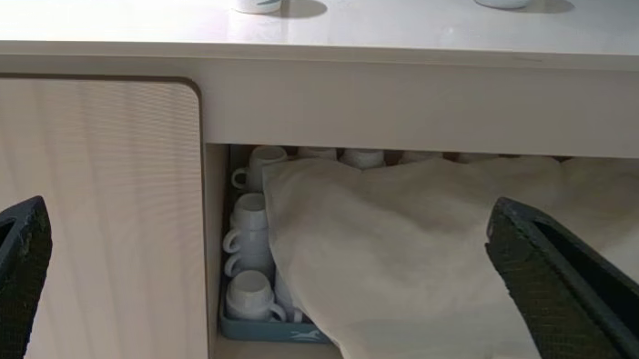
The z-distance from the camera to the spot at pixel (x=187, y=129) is 58.0 centimeters.
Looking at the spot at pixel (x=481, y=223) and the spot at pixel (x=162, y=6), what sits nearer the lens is the spot at pixel (x=162, y=6).
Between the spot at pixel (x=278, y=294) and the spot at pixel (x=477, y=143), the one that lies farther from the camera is the spot at pixel (x=278, y=294).
